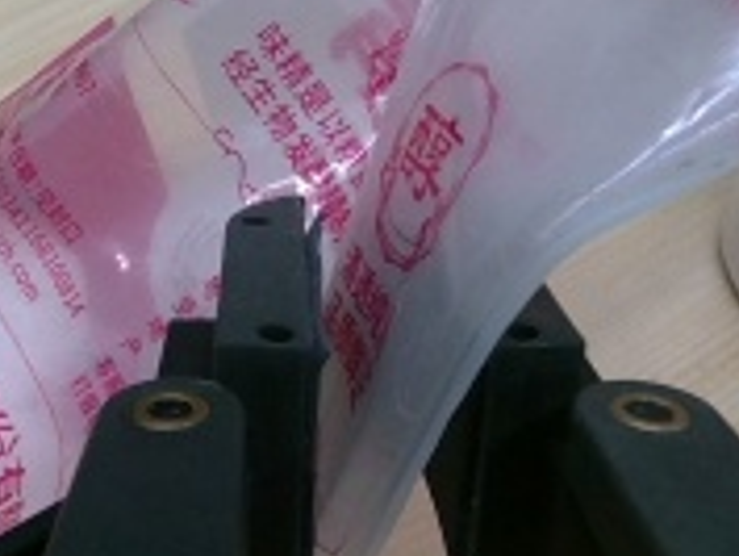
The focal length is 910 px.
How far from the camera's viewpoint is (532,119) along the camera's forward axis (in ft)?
0.277

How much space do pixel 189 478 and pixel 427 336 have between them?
0.104ft

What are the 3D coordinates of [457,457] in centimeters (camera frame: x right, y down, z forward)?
(0.8, 1.7, 8.8)

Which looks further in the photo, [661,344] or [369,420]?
[661,344]

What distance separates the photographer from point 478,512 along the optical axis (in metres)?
0.086

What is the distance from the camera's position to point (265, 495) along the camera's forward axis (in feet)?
0.269

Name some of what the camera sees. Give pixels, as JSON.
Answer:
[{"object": "bag", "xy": [102, 232]}]

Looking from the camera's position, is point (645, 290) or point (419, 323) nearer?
point (419, 323)

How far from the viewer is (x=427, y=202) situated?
0.302 ft

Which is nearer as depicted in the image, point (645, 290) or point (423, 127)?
point (423, 127)

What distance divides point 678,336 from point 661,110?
134 mm

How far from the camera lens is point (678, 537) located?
0.063 metres

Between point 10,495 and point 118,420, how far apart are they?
0.075 meters

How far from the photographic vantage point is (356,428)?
3.76 inches

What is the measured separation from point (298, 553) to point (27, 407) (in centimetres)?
6.7

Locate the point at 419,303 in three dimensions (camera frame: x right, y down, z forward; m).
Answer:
(0.005, 0.002, 0.091)

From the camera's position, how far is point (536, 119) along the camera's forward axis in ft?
0.276

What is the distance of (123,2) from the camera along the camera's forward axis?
10.56 inches
